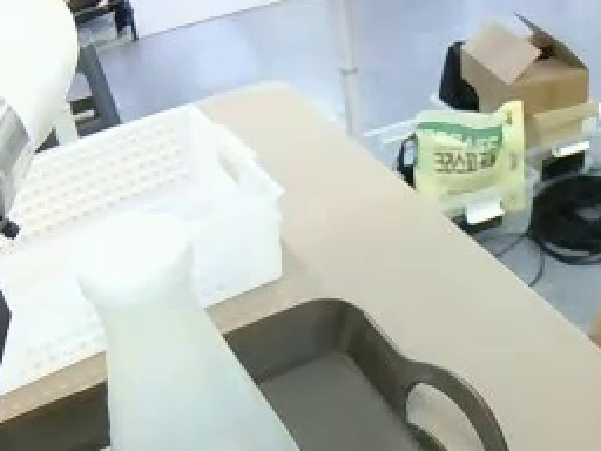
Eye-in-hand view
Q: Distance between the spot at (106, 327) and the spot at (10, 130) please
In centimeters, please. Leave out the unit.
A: 14.0
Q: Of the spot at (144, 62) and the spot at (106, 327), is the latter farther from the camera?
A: no
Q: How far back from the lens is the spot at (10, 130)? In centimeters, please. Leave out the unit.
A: 43.9
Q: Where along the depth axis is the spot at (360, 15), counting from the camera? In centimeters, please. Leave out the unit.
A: 413.5
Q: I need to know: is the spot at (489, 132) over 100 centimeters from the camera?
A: yes
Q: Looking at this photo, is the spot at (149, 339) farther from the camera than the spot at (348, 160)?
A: no
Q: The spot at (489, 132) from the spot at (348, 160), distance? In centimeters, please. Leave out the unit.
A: 135.3
